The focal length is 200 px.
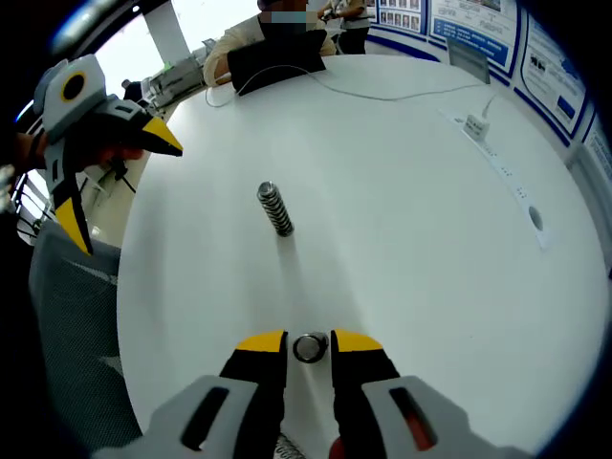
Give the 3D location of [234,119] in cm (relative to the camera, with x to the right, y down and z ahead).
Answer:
(-13.4, -21.0, 29.7)

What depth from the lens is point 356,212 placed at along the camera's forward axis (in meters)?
0.180

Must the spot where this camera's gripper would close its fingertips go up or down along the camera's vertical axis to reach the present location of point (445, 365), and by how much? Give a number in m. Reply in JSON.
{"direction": "down", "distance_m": 0.042}

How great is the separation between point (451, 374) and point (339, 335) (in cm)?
11.8

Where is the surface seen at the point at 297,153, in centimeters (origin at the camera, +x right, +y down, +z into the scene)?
(-1.5, -10.0, 22.6)

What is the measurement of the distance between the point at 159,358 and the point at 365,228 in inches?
9.60

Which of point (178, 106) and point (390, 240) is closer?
point (390, 240)

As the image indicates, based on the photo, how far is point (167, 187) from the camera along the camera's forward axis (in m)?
0.238

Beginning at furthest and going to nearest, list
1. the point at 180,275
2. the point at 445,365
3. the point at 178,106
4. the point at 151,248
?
the point at 178,106, the point at 151,248, the point at 180,275, the point at 445,365

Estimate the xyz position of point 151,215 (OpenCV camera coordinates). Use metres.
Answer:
(-0.224, -0.030, 0.219)

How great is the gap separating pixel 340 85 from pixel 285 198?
11.88 inches

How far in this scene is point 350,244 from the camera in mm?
167

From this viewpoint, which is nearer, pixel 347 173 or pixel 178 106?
pixel 347 173

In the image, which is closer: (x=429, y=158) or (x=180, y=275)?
(x=180, y=275)

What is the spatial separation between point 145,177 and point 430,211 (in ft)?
1.453

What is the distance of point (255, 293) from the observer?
0.157 metres

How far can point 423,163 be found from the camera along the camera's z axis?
0.656 feet

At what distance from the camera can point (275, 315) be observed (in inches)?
5.82

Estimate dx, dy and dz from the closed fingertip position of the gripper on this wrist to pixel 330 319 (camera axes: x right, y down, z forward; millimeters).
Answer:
(11, 1, 16)

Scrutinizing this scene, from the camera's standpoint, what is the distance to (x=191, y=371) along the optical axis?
0.128 metres

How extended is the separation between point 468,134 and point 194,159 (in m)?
0.442

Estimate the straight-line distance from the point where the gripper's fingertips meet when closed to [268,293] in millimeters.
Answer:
52

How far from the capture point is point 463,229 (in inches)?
6.26

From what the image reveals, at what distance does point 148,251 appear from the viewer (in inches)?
7.51

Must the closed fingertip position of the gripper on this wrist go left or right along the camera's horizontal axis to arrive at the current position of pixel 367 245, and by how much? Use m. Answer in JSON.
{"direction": "right", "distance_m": 0.044}

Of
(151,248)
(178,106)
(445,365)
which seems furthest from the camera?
(178,106)

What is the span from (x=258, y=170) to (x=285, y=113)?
5.34 inches
